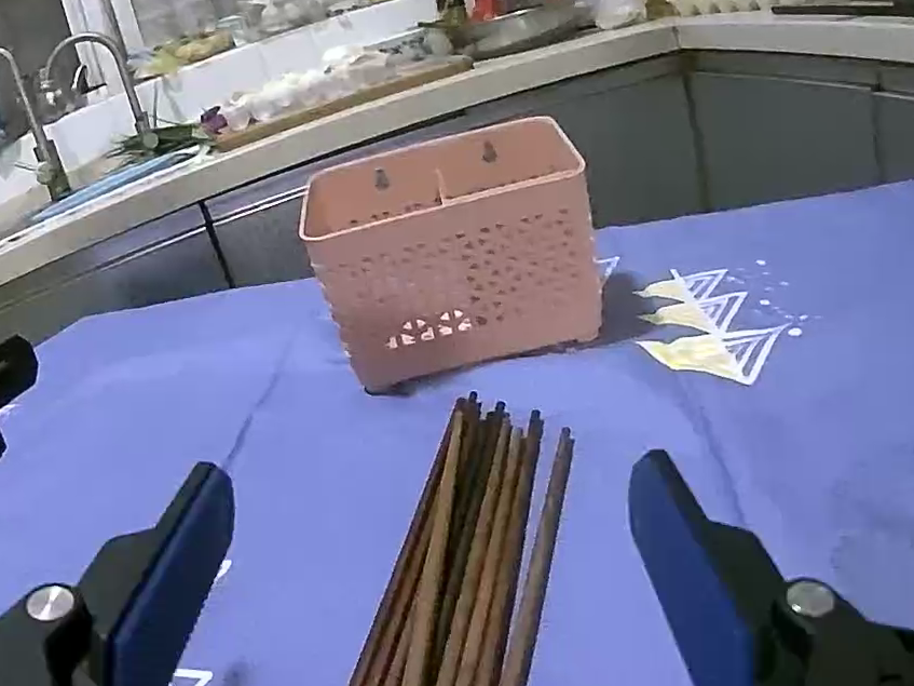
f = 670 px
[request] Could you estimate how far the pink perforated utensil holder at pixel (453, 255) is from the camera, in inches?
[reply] Around 14.5 inches.
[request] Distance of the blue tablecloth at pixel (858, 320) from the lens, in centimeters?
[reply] Around 32.6 centimeters.
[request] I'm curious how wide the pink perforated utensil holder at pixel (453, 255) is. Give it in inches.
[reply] Around 6.2 inches.
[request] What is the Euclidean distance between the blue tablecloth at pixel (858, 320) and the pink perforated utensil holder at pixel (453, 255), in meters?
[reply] Around 0.240 meters.
